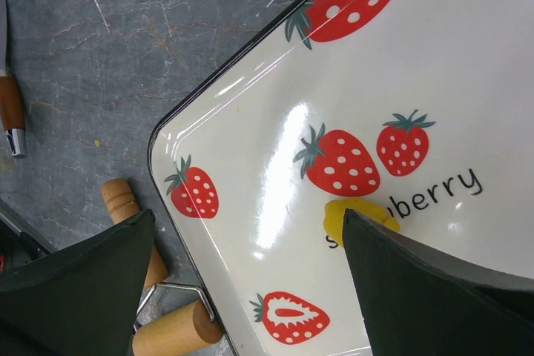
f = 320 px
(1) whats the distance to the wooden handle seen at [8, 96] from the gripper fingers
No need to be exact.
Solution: roughly 0.43 m
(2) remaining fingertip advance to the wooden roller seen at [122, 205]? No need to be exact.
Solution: roughly 0.10 m
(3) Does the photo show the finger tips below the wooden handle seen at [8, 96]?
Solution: yes
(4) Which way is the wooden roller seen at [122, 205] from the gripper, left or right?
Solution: left
